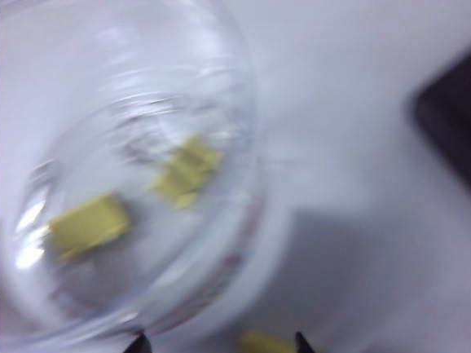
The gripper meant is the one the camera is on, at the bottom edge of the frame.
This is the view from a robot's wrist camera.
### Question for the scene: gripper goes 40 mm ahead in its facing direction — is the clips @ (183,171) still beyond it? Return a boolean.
True

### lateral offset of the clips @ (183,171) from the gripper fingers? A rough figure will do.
The left/right gap between the gripper fingers and the clips @ (183,171) measures 22 mm to the left.

